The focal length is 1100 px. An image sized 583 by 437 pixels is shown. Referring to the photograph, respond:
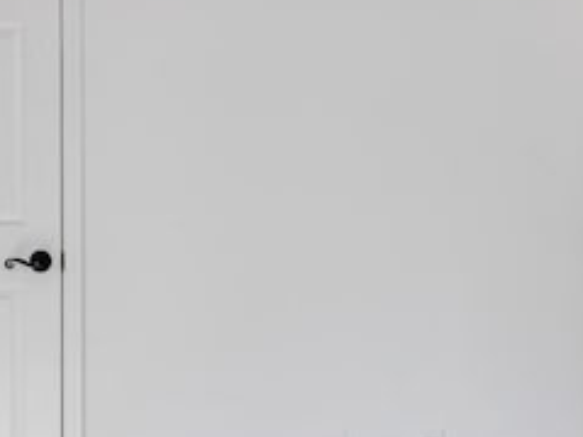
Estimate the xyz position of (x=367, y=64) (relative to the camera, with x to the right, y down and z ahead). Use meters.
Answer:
(0.23, -0.47, 3.37)

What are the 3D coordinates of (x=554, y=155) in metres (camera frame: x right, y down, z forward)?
(0.79, -0.19, 3.38)

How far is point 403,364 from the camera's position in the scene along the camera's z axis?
11.1 feet

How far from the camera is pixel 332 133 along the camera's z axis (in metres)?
3.37

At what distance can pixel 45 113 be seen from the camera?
11.0 ft

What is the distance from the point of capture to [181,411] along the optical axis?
3393 millimetres

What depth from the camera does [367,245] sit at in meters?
3.39

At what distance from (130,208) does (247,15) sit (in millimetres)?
694

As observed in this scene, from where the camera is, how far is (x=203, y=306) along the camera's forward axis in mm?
3387

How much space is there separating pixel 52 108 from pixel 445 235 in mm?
1268

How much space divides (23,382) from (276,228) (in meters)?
0.92

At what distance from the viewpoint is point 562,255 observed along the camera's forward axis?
11.1 feet

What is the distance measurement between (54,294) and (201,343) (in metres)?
0.48

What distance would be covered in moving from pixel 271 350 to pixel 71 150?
87cm

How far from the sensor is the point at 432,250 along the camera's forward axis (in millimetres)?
3387

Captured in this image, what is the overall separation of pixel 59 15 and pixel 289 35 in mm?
711

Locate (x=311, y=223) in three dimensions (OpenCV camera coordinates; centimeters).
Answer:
(6, 1, 338)

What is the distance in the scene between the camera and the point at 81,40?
3352 millimetres
